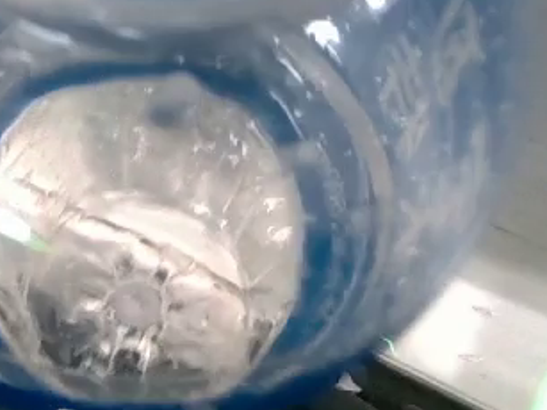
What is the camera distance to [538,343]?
193mm

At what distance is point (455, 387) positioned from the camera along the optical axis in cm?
29.8

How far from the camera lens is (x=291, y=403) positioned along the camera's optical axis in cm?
9.3

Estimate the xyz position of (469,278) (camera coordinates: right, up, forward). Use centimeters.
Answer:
(4.5, -1.8, 17.1)

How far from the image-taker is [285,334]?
102 mm

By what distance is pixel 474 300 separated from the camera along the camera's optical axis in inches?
7.29

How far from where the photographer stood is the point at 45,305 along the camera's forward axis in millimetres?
97

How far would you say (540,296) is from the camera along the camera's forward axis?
161 millimetres

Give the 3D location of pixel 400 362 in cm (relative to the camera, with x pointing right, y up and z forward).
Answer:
(5.2, -6.6, 29.8)

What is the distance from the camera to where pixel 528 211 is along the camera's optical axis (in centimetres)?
12.6

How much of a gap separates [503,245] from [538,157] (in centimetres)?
3.9

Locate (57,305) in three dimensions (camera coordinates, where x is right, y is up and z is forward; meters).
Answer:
(-0.031, -0.014, 0.097)

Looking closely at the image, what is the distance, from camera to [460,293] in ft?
0.606
